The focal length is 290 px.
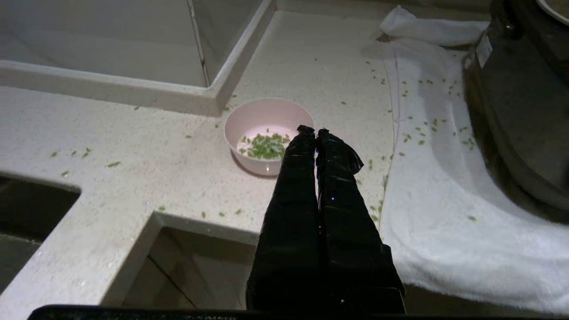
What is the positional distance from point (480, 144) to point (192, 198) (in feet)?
1.335

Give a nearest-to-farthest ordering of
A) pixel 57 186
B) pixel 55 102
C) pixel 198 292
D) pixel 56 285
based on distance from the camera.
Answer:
pixel 56 285
pixel 57 186
pixel 55 102
pixel 198 292

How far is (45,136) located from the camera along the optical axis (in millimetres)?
419

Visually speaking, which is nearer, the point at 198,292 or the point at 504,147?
the point at 504,147

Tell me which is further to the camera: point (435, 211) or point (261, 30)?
point (261, 30)

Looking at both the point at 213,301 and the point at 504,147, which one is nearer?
the point at 504,147

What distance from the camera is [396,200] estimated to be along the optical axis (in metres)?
0.359

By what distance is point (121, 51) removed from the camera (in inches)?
16.14

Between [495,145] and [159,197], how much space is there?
0.464 m

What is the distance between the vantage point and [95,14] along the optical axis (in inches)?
14.78

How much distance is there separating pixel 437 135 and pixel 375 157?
0.357 feet

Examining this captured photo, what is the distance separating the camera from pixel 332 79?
525 mm

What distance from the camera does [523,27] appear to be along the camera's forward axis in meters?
0.337

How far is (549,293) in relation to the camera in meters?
0.298

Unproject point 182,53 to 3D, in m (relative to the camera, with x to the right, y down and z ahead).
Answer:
(-0.139, -0.150, 0.394)

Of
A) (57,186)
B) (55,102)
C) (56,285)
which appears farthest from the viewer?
(55,102)

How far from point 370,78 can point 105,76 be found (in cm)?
43.8

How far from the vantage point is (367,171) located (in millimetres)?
392

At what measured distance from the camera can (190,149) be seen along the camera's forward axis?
16.16 inches

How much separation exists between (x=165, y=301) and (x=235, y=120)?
0.993 ft

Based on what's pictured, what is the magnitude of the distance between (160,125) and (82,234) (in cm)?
18.2

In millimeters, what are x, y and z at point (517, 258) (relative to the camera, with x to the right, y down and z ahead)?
(250, 102, 313)

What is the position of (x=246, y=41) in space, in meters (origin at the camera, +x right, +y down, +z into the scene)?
(-0.070, -0.224, 0.530)
